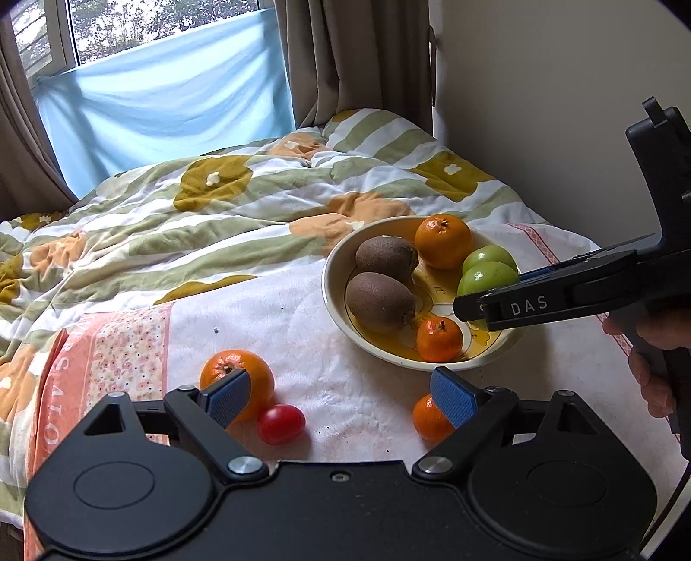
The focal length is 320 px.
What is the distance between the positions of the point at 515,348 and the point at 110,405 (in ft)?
0.962

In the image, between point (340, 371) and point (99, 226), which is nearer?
point (340, 371)

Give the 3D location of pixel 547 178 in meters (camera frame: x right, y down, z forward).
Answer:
(0.626, -0.366, 0.778)

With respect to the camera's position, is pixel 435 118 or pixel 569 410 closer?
pixel 569 410

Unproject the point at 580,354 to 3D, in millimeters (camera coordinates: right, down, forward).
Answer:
(231, 53, 244)

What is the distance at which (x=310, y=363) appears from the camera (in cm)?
26.7

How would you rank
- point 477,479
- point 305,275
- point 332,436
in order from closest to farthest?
point 477,479 → point 332,436 → point 305,275

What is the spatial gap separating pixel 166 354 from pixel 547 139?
40.72 inches

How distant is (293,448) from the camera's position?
216mm

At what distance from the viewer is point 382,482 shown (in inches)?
2.28

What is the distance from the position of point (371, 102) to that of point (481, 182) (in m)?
0.626

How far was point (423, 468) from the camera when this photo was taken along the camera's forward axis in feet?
0.197

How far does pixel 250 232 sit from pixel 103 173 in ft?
3.582

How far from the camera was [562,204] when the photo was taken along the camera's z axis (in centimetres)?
75.7

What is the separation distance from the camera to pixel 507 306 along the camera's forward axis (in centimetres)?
13.9

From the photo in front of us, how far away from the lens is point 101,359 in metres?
0.276

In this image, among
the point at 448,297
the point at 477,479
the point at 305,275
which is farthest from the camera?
the point at 305,275

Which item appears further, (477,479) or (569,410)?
(569,410)

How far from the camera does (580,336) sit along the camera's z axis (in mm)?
258

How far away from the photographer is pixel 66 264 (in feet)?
2.212

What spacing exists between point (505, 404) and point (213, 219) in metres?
0.771

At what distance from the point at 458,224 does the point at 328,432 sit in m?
0.226

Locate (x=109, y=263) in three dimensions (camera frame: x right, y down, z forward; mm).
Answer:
(-579, -89, 651)
